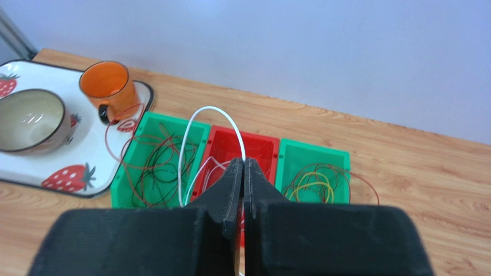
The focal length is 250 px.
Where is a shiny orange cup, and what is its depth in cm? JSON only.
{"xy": [106, 84], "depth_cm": 50.4}
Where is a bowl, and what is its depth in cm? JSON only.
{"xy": [35, 114], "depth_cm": 46.5}
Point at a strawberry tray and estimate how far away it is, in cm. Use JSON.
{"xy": [74, 171], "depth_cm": 45.2}
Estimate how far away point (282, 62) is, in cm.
47.1
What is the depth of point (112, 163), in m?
0.464
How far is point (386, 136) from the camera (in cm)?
53.6
